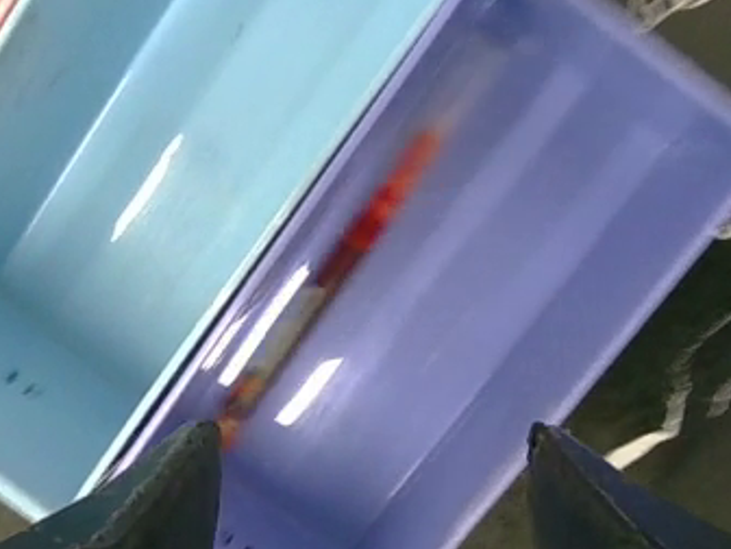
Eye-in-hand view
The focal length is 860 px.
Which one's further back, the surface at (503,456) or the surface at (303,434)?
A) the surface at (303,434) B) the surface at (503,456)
A) the surface at (303,434)
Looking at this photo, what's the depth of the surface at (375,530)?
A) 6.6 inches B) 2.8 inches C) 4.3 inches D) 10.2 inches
D) 10.2 inches
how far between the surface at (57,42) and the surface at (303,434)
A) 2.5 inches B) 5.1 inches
B) 5.1 inches
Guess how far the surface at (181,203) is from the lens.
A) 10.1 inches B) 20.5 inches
A) 10.1 inches
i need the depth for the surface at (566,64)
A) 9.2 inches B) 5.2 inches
A) 9.2 inches
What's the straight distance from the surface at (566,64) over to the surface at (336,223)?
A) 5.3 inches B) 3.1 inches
B) 3.1 inches
